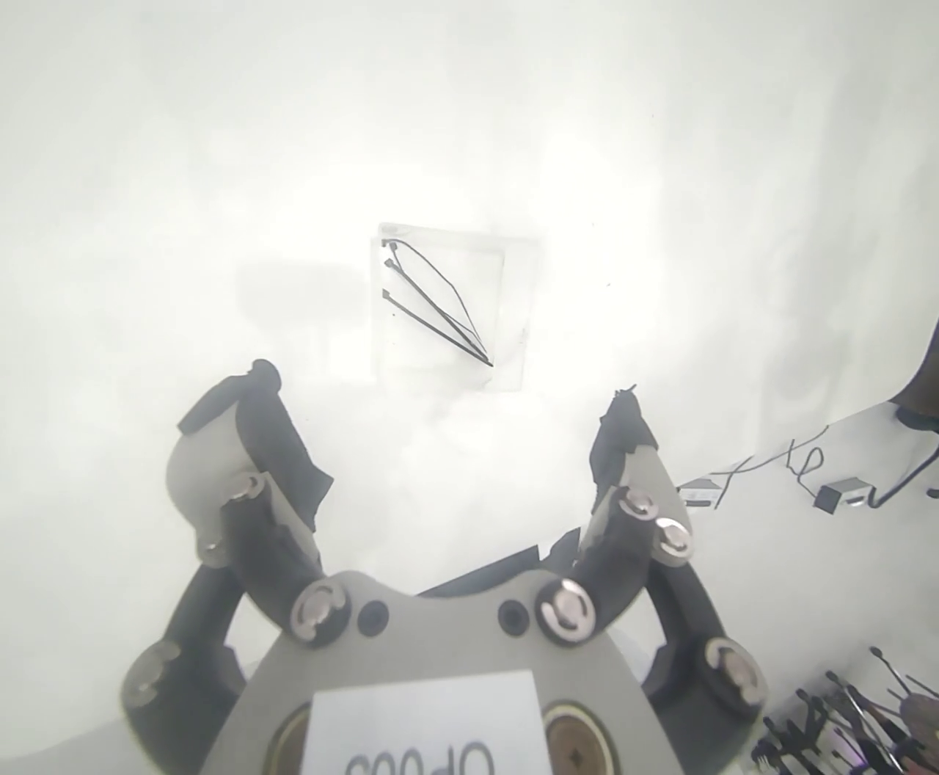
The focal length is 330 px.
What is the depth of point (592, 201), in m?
0.235
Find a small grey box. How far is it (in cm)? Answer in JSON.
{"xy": [840, 495], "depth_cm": 156.0}
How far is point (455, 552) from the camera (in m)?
0.295
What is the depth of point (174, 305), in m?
0.188
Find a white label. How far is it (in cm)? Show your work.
Position in the image: (425, 722)
Opposite edges: (307, 722), (542, 722)
Size in the image = 542 - 307 = 235 px
Actual size ~ 3.4 cm
Distance from the camera = focal length * actual size / size in the image = 330 * 3.4 / 235 = 4.8 cm
